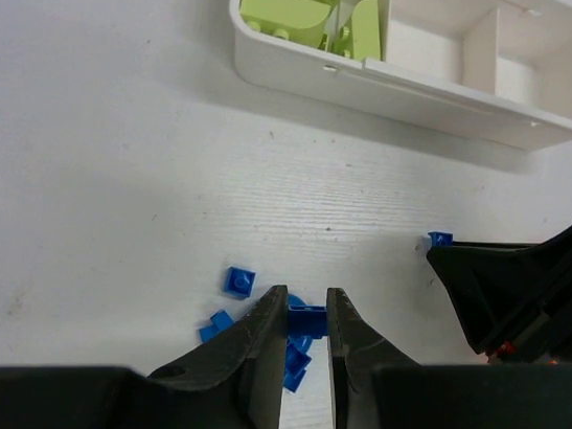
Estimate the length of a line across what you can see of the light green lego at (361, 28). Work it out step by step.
Physical size ≈ 2.5 cm
Edges: (340, 30), (378, 28)
Size in the image = √((378 − 340)² + (30 − 28)²) = 38 px
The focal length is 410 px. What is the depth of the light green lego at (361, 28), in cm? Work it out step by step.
Distance = focal length × physical size / size in the image = 410 × 2.5 / 38 = 27.0 cm
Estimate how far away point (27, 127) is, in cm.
22.5
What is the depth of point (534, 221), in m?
0.34
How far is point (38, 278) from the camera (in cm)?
22.0
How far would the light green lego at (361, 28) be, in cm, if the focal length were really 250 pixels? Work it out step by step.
Distance = focal length × physical size / size in the image = 250 × 2.5 / 38 = 16.4 cm
